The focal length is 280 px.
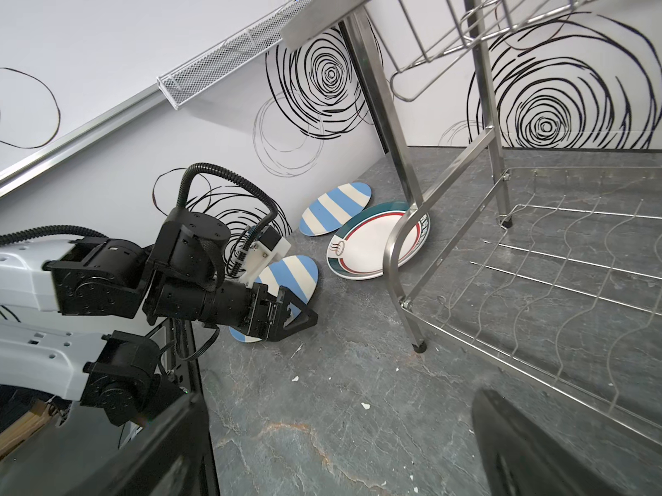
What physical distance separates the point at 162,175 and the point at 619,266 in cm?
79.0

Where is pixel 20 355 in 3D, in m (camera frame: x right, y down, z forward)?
(-0.356, 0.115, 0.327)

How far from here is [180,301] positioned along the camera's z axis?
13.35 inches

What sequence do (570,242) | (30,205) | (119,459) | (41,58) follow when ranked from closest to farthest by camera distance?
(119,459), (570,242), (41,58), (30,205)

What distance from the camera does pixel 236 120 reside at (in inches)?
26.53

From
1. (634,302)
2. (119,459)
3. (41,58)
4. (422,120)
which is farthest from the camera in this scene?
(422,120)

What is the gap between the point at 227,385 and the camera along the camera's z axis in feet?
1.477

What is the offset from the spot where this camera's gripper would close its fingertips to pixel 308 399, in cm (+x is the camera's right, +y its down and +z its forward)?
(-3.1, 13.6, 26.9)

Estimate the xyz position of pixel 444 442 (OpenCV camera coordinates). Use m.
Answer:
(0.109, 0.175, 0.262)

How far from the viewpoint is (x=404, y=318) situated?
311 mm

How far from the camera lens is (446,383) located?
29.8 centimetres

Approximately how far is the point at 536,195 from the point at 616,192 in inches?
3.55

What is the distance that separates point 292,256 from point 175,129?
0.368 metres

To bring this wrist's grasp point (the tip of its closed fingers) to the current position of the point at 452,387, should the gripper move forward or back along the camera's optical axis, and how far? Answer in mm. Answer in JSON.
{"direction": "forward", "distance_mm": 199}

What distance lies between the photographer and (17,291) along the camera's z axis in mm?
281

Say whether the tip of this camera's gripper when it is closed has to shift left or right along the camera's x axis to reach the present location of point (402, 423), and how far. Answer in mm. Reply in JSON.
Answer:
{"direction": "right", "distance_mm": 75}

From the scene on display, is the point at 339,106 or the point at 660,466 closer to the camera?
the point at 660,466

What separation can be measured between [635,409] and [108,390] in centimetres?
54.3

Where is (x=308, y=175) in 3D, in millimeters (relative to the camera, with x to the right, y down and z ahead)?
(-65, -194, 798)

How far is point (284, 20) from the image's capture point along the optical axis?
0.622 meters

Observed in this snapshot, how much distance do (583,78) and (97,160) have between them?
0.895m

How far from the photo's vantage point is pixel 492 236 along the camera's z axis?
413 millimetres

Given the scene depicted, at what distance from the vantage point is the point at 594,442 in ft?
0.707

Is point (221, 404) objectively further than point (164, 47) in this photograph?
No

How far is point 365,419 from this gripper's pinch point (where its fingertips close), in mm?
258

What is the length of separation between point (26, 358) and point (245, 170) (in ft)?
1.665
